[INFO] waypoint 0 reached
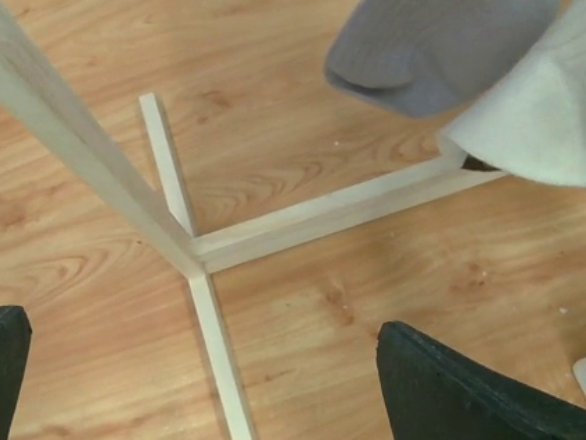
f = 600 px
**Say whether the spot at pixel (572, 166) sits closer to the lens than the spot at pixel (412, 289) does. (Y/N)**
Y

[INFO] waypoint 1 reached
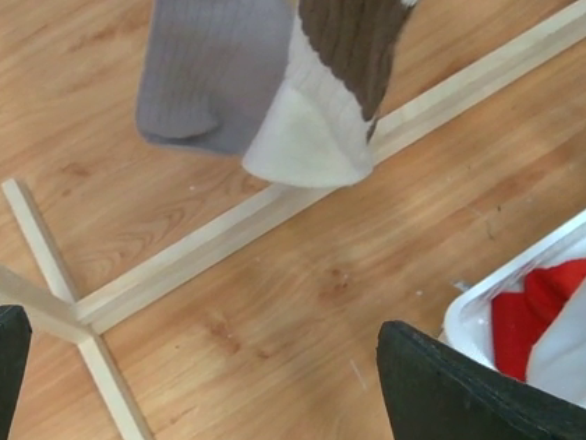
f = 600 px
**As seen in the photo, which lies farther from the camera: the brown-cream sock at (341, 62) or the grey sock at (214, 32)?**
grey sock

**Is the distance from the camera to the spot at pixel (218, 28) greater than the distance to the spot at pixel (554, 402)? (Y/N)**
Y

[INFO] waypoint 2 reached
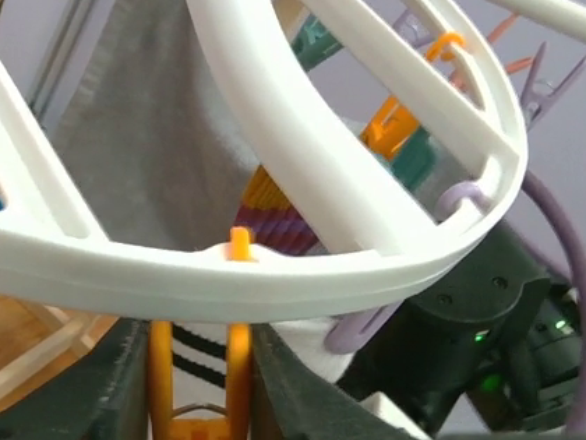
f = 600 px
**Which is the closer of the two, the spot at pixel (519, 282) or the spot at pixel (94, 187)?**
spot at pixel (519, 282)

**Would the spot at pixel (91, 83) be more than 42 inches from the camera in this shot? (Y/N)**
N

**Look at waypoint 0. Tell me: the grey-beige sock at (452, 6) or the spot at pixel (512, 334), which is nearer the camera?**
grey-beige sock at (452, 6)

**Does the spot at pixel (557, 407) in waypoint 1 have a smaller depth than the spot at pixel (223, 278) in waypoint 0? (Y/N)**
Y

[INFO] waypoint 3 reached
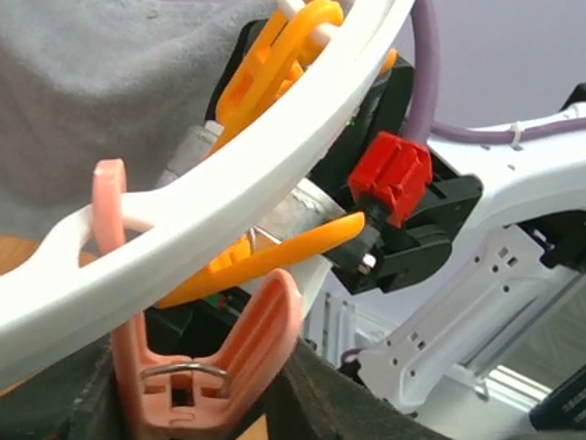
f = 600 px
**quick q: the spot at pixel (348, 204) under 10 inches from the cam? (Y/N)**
Y

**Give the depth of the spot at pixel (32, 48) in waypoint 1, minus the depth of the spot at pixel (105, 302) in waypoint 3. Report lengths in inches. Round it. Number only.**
17

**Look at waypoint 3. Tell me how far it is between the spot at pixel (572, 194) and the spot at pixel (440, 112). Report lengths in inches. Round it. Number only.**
14

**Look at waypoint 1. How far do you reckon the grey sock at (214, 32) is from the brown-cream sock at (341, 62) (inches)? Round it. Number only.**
4

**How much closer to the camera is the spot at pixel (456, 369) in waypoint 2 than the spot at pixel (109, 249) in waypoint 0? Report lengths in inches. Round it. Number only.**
6

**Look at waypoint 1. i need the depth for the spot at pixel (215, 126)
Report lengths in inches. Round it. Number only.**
13

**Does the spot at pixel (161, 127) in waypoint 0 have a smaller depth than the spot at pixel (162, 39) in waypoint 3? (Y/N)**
N

